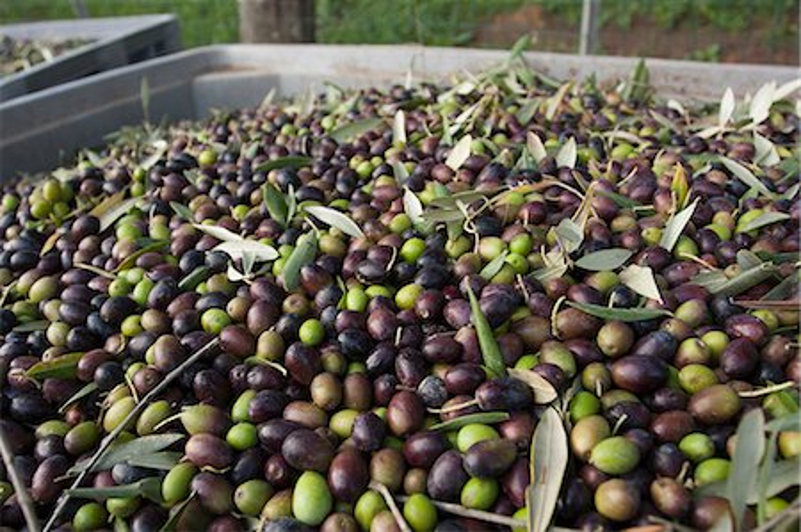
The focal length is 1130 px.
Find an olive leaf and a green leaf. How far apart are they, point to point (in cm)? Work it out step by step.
Olive leaf: at (130, 451), depth ~ 46.5 cm
Green leaf: at (620, 312), depth ~ 47.8 cm
Gap across the image ~ 21.2 cm
Depth gap = 47.8 - 46.5 = 1.3 cm
Straight-line distance = sqrt(gap across the image**2 + depth gap**2) = sqrt(21.2**2 + 1.3**2) = 21.2 cm
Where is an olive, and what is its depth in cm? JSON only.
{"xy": [714, 404], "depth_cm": 44.2}
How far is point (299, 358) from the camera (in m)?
0.481
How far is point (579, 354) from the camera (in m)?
0.471
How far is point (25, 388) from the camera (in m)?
0.509
